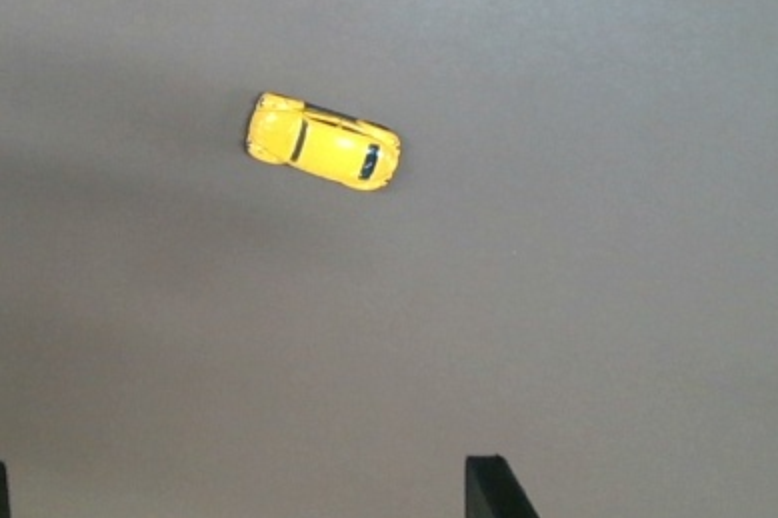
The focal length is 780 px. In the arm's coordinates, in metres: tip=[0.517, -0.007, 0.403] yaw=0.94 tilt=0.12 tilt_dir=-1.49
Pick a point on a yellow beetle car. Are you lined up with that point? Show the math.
Yellow beetle car: at (341, 149)
Where the gripper would land: (319, 170)
Gap right in the picture ≈ 0.015 m
Gap up in the picture ≈ 0.016 m
Picture right, in the arm's axes = (cos(yaw), sin(yaw)) = (cos(0.94), sin(0.94)) = (0.590, 0.808)
Picture up, in the arm's axes = (-sin(yaw), cos(yaw)) = (-0.808, 0.590)
Move = gap right × picture right + gap up × picture up = 0.015 × (0.590, 0.808) + 0.016 × (-0.808, 0.590) = (-0.004, 0.022) m
Target = tip + move = (0.517, -0.007) + (-0.004, 0.022) = (0.513, 0.015) m
Length of the move = √((-0.004)² + 0.022²) = 0.022 m
Lined up (within 0.02 m)? 0.022 ≥ 0.02, so no
